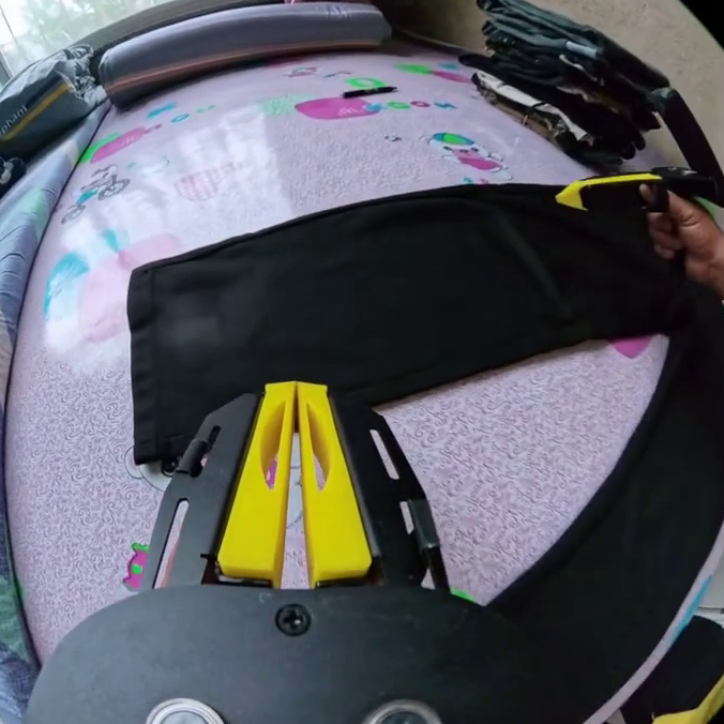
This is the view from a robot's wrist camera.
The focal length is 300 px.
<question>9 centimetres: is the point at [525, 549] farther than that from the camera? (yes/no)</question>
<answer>yes</answer>
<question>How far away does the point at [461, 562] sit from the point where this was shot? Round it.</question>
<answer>approximately 21 centimetres</answer>
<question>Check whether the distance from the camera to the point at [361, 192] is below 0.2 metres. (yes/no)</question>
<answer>no</answer>
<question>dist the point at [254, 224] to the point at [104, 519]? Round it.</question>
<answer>approximately 38 centimetres</answer>
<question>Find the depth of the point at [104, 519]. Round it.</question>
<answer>approximately 19 centimetres</answer>
